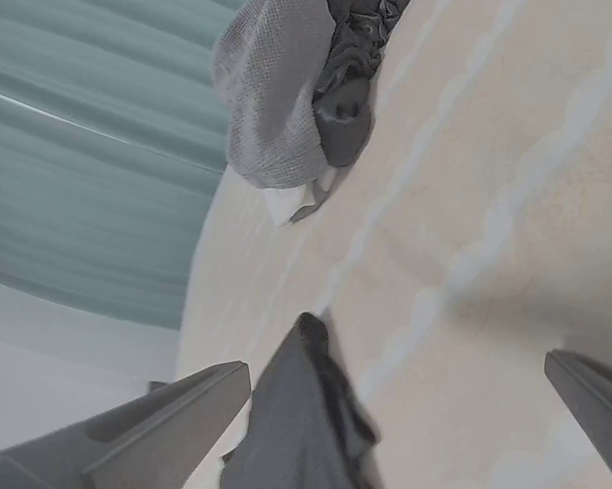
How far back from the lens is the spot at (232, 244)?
Approximately 25.8 inches.
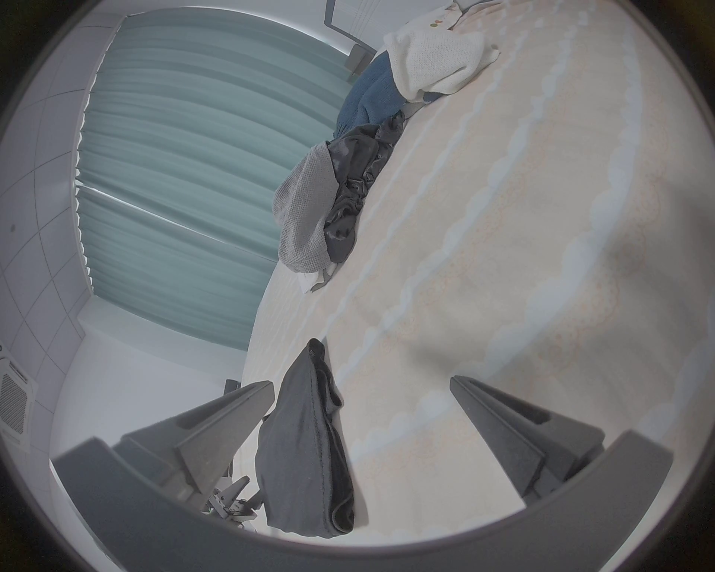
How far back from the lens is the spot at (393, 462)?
Approximately 4.0 inches.
